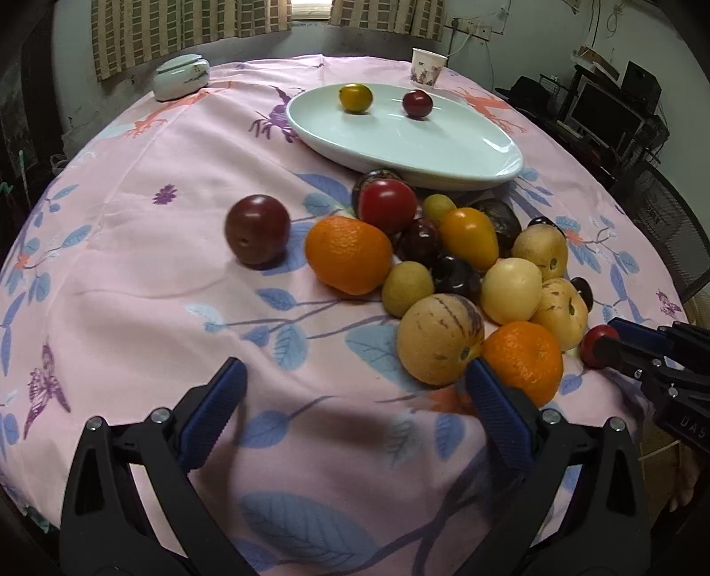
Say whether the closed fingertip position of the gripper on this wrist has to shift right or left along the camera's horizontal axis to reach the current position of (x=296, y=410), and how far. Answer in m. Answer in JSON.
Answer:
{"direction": "left", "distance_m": 0.024}

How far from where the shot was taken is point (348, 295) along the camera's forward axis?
0.483 ft

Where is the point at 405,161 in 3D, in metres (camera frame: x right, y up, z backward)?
(0.047, 0.111, -0.232)

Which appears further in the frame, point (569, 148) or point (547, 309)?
point (569, 148)

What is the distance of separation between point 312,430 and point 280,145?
9.46 inches

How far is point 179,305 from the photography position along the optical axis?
0.132m

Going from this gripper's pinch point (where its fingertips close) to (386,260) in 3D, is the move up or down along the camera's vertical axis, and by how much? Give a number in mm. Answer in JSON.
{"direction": "up", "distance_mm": 45}

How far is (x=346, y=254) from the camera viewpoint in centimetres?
12.6

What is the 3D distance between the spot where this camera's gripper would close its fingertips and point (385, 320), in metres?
0.024

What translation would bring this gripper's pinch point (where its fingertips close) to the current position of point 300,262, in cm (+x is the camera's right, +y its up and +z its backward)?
(-3.2, 4.6, -2.8)

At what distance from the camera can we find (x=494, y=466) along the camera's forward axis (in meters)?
0.077

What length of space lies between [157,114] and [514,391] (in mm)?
587

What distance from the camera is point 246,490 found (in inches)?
3.00

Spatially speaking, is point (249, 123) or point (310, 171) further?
point (249, 123)

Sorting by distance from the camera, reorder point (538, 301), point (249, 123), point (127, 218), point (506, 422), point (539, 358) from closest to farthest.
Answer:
1. point (506, 422)
2. point (539, 358)
3. point (538, 301)
4. point (127, 218)
5. point (249, 123)

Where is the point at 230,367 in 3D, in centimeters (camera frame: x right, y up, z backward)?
(-5.0, -3.5, -9.8)

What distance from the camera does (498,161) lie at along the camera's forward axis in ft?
0.813

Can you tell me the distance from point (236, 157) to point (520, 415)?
276 millimetres

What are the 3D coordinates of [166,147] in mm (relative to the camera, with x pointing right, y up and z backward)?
(-227, 161, -240)

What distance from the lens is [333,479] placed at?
8.5 centimetres

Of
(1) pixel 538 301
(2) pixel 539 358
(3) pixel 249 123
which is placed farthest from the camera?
(3) pixel 249 123

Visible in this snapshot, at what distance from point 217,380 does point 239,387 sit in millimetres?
16

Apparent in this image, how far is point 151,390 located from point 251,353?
59 mm

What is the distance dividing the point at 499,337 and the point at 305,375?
9.0 centimetres

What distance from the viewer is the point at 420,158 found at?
9.40 inches

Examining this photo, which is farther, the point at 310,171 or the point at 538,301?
the point at 310,171

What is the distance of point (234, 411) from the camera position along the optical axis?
0.335 ft
